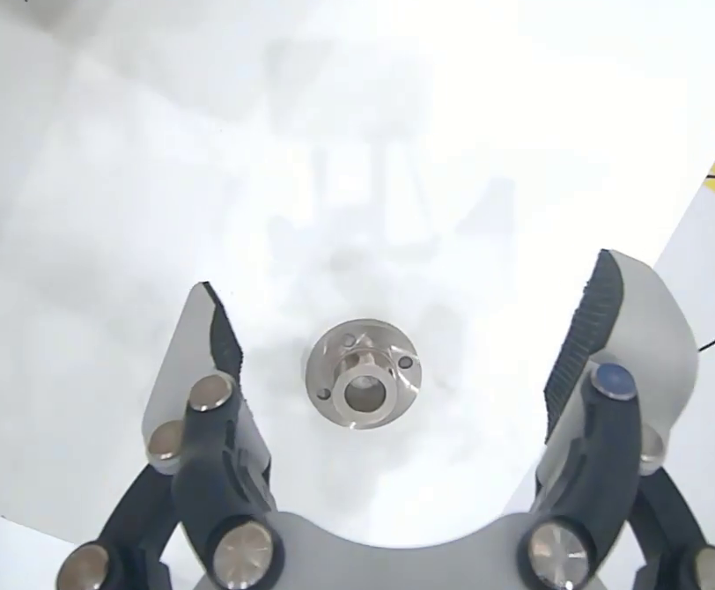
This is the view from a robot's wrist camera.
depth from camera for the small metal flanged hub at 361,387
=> 19.9 centimeters
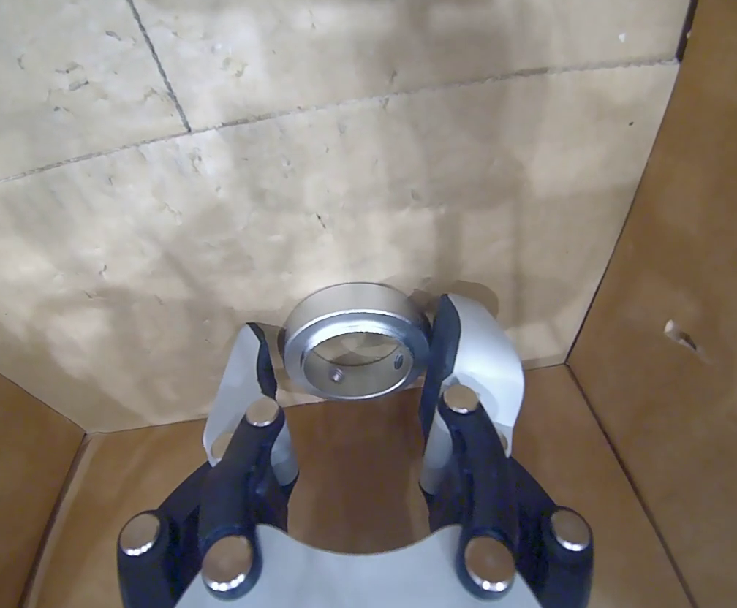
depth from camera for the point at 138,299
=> 11.1 centimeters
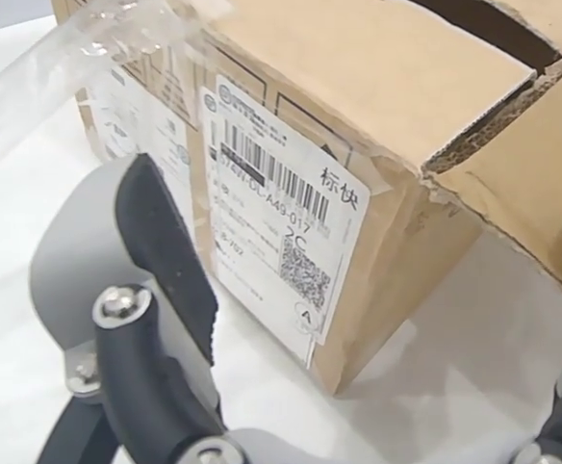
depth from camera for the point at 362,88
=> 14.1 centimeters
